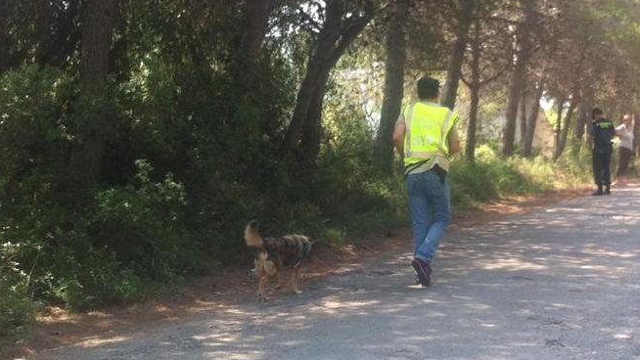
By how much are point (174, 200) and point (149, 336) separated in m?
2.95

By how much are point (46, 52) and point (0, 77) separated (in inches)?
48.8

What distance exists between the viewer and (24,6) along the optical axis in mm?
11625

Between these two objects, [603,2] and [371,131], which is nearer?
[371,131]

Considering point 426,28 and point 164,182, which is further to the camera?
point 426,28

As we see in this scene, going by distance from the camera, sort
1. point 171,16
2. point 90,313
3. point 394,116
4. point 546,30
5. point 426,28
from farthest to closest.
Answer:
point 546,30 > point 394,116 > point 426,28 > point 171,16 > point 90,313

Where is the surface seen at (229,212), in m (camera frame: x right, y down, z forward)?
(-1.05, 0.38, 11.83)

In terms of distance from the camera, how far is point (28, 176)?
34.1 feet

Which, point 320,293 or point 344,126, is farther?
point 344,126

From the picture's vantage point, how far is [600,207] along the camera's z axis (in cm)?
1834

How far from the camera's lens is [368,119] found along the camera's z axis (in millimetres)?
17967

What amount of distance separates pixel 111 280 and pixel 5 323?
1625 millimetres

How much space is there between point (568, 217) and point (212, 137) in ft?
24.2

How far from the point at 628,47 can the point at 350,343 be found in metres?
21.5

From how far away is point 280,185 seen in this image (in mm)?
12910

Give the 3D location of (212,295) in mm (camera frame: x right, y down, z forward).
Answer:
(-1076, 1166, 10256)

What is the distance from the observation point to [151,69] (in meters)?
11.0

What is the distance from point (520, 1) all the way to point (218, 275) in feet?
21.7

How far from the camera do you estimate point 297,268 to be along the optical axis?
9.97 metres

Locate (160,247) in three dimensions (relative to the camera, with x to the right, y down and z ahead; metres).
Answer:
(-1.64, 0.69, 10.57)

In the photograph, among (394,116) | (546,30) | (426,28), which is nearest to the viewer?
(426,28)

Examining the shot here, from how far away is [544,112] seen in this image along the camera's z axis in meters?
57.6

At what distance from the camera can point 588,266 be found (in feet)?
36.1
